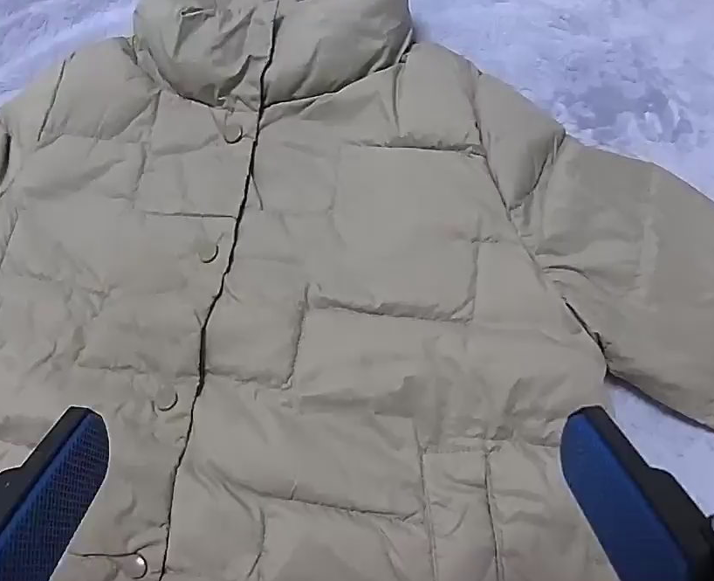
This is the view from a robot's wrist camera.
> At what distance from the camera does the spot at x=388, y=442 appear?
Roughly 291 millimetres.
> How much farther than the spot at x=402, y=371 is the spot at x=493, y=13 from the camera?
Roughly 142 millimetres.
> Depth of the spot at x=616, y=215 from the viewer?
Roughly 336 millimetres.
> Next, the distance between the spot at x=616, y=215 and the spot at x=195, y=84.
Roughly 325 millimetres.
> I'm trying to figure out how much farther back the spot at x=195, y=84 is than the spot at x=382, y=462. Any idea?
Roughly 101 millimetres.
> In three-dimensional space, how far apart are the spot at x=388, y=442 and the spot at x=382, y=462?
Roughly 12 millimetres.
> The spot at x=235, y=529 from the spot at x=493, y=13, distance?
Roughly 464 millimetres.
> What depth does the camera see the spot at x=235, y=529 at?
Roughly 271 millimetres.
